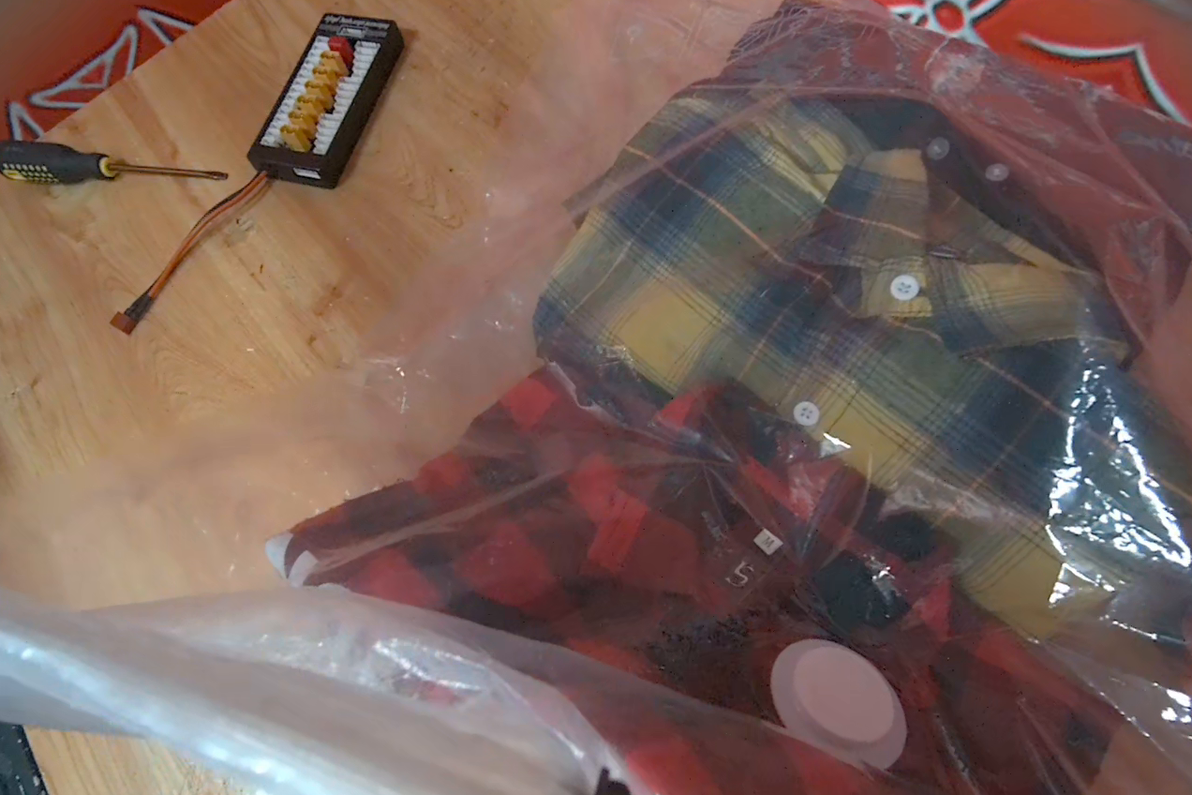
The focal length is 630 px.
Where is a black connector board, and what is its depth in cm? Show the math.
Pixel: (320, 115)
Opposite edges: (286, 180), (367, 18)
Span in the image = √((367 − 286)² + (180 − 18)²) = 181 px
Actual span ≈ 14.7 cm
Distance = focal length × actual span / span in the image = 630 × 14.7 / 181 = 51.2 cm
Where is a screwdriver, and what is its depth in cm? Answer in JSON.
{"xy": [38, 162], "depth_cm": 50.0}
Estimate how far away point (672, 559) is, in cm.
29.8
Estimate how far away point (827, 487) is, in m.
0.299
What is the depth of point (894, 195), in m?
0.327
